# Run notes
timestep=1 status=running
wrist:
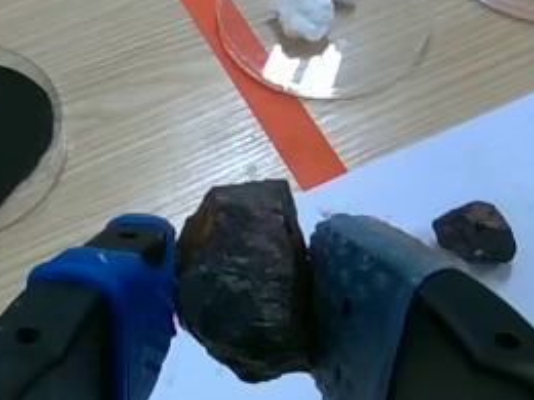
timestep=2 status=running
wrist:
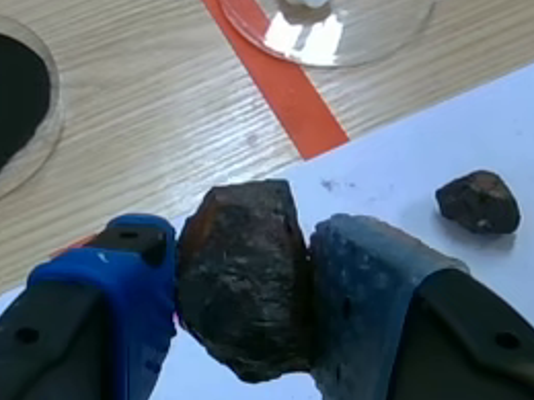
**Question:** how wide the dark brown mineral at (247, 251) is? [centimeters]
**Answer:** 2.3

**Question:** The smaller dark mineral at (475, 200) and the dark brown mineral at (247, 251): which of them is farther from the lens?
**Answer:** smaller dark mineral

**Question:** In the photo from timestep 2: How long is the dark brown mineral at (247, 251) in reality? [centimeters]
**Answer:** 3.4

